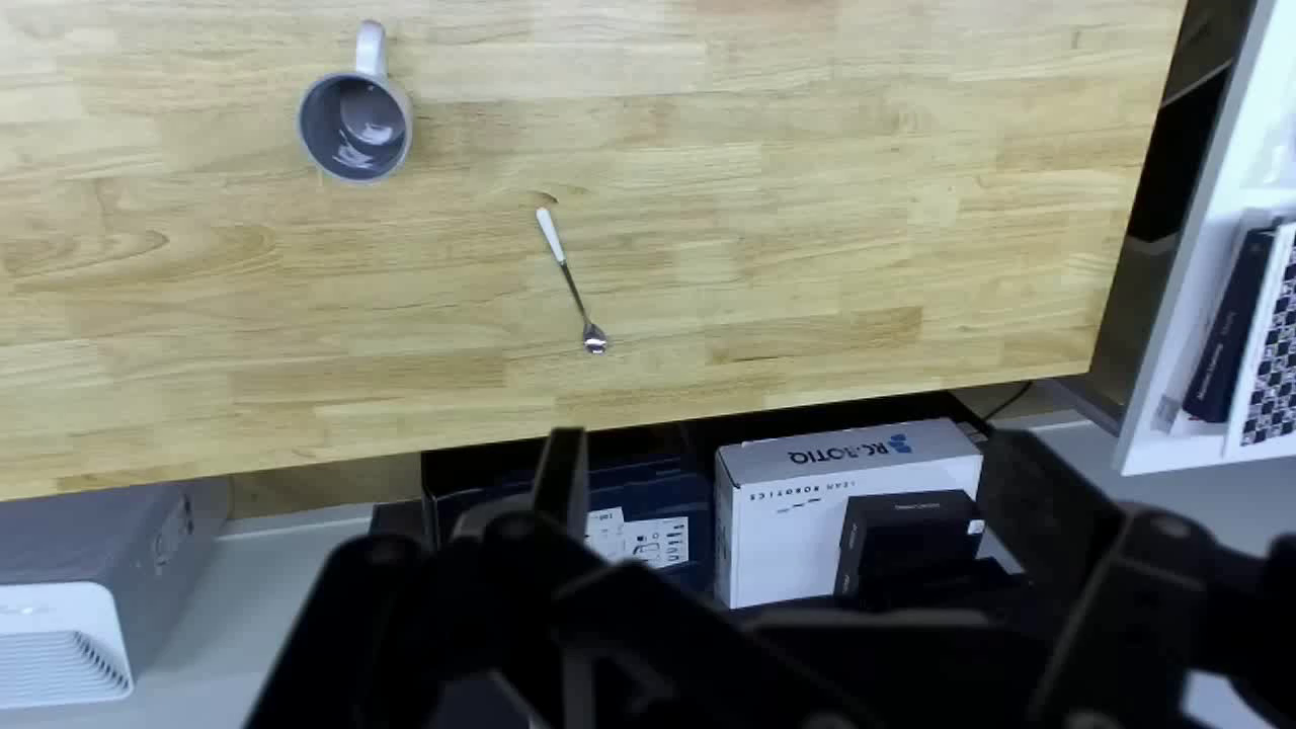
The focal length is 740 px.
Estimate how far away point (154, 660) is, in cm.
124.6
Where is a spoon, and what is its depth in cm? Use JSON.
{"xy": [595, 340], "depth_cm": 82.6}
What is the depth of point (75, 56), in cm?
63.4
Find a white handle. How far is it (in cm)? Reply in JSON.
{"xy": [542, 214], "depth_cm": 76.3}
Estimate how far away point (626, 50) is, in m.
0.715
